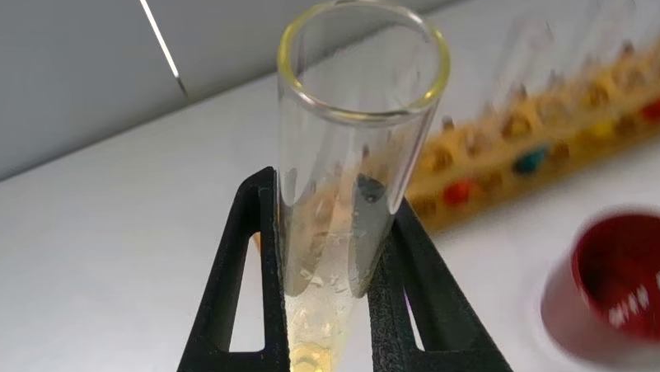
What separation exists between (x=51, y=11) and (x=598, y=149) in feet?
1.481

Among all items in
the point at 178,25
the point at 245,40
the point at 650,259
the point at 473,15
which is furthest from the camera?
the point at 473,15

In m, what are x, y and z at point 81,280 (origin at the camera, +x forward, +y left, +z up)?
(0.442, 0.218, -0.083)

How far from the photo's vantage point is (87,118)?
0.504 meters

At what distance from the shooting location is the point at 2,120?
1.503 feet

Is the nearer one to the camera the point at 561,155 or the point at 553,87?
the point at 553,87

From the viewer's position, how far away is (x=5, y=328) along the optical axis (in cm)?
42.4

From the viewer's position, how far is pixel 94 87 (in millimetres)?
479

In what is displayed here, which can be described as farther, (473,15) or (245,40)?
(473,15)

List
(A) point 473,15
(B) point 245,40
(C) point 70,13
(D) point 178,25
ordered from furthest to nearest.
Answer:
(A) point 473,15
(B) point 245,40
(D) point 178,25
(C) point 70,13

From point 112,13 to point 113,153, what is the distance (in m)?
0.139

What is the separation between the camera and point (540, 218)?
440 mm

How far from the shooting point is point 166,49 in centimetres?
48.6

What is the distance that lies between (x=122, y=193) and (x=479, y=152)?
1.039 feet

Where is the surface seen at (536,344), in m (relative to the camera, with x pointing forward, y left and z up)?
(0.392, -0.147, -0.114)

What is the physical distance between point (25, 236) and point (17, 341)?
0.330 feet

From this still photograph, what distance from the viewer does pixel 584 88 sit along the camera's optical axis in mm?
389

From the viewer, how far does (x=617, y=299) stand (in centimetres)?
39.7

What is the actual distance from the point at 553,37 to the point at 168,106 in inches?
15.06

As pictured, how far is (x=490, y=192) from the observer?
0.441 metres

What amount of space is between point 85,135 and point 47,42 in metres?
0.117

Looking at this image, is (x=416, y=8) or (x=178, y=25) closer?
(x=178, y=25)

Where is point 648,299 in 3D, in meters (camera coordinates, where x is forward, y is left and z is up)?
(0.386, -0.218, -0.079)
